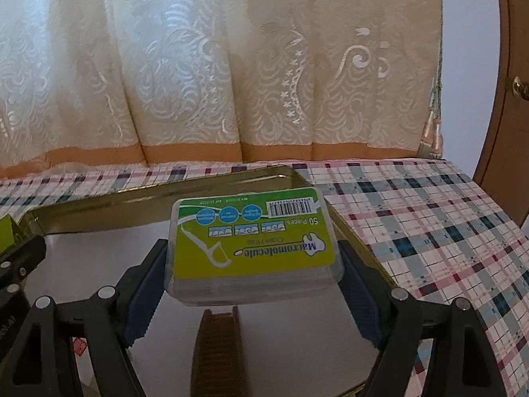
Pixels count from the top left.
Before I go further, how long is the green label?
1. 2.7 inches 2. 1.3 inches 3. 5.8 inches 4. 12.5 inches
1.
